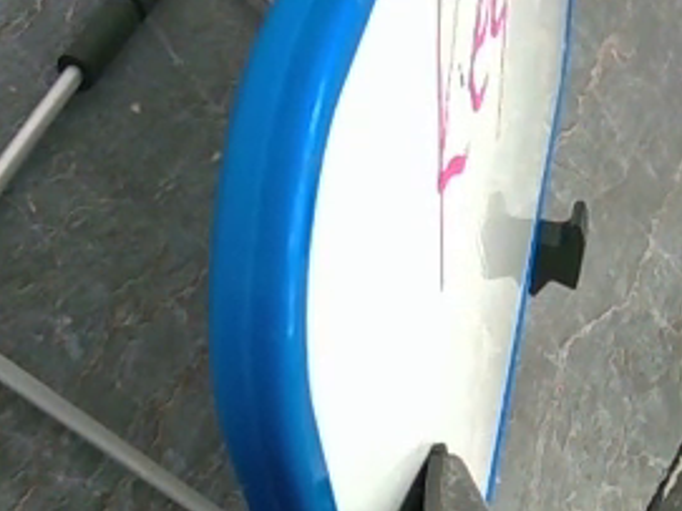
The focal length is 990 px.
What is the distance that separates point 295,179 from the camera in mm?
61

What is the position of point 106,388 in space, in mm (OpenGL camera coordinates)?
(-54, -31, -230)

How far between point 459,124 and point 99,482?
137 mm

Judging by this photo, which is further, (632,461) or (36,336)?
(632,461)

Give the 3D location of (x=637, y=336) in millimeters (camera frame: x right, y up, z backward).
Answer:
(126, -34, -412)

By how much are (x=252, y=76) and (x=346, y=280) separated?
0.017 metres

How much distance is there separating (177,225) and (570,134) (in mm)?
218

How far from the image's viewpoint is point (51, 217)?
0.235 m

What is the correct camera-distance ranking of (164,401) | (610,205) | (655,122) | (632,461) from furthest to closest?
(655,122), (610,205), (632,461), (164,401)

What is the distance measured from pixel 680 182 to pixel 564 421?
0.599 ft

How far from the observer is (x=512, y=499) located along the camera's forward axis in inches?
12.64

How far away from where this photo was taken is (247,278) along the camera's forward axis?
0.197 feet

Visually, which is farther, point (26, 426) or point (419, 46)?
point (26, 426)

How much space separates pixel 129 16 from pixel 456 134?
0.168 m

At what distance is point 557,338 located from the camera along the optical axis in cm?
36.7

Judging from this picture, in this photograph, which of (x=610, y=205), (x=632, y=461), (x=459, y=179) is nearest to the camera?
(x=459, y=179)

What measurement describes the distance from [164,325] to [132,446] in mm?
32

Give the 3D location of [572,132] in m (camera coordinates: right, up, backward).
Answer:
(0.099, 0.052, -0.424)

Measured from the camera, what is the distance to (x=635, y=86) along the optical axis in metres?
0.479

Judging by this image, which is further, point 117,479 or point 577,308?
point 577,308

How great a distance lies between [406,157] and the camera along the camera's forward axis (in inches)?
3.59

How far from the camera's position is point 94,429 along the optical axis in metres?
0.223

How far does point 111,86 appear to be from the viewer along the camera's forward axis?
260mm
